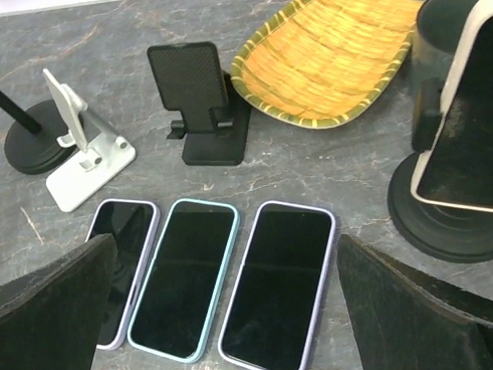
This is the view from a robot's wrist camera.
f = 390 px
compared to the cream-cased phone at (488,113), is the black round-based phone stand at (458,219) farther from or closer to the camera? Answer in JSON. Answer: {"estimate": "farther"}
For the cream-cased phone at (488,113) to reach the black round-based phone stand at (458,219), which vertical direction in the image does it need to move? Answer in JSON. Answer: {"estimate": "down"}
To come in line with the gripper, should the black round-based phone stand at (458,219) be moved right or left in this photo? Answer in JSON. Answer: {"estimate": "left"}
jaws right of the cream-cased phone at (488,113)? Answer in JSON. Answer: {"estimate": false}
